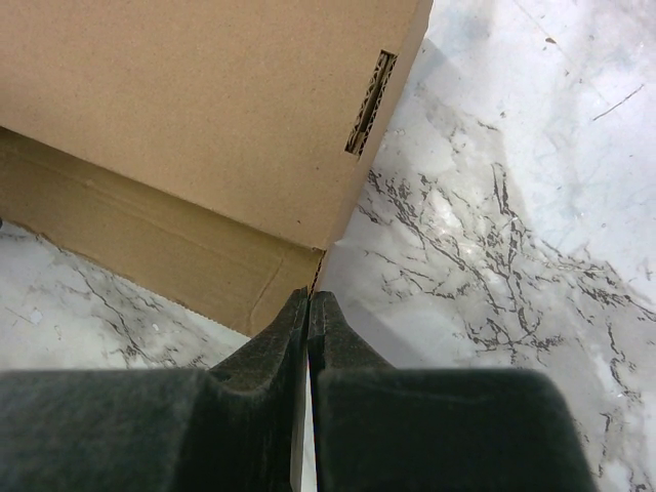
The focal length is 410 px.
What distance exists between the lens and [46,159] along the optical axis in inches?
6.82

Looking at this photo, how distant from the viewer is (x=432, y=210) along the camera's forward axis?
0.17 meters

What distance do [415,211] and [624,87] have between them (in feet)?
0.30

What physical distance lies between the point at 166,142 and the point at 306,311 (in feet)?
0.23

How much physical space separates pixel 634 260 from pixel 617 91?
6.7 cm

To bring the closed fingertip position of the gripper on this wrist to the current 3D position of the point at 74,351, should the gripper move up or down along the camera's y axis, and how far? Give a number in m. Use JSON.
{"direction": "down", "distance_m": 0.032}

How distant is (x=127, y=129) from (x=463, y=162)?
125 mm

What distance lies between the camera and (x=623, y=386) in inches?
6.44

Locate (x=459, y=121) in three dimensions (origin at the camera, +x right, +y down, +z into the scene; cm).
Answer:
(5.3, -5.2, 16.4)

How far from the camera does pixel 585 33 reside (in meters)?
0.15

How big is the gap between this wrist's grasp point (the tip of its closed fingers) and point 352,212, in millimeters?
39

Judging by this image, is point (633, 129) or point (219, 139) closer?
point (219, 139)

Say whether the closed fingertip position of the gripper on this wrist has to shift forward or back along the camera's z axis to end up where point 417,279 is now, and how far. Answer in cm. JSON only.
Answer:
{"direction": "forward", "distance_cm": 2.2}

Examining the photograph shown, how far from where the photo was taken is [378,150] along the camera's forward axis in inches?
6.64

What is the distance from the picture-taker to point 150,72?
0.409ft

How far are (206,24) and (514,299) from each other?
0.496 feet

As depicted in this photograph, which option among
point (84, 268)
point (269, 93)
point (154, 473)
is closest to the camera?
point (154, 473)

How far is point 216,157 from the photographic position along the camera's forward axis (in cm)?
12.4

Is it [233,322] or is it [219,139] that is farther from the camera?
[233,322]

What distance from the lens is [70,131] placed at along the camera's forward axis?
131 mm

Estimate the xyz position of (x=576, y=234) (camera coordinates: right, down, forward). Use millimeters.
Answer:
(100, -6, 161)

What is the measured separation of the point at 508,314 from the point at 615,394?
0.05 metres

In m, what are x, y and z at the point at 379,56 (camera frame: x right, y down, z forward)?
(0.014, -0.053, 0.111)

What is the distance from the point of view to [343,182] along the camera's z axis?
4.71 inches

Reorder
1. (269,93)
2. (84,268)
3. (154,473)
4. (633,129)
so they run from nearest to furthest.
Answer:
(154,473)
(269,93)
(633,129)
(84,268)

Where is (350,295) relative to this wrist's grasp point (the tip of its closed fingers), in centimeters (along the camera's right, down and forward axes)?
(1.5, 0.3, 2.6)
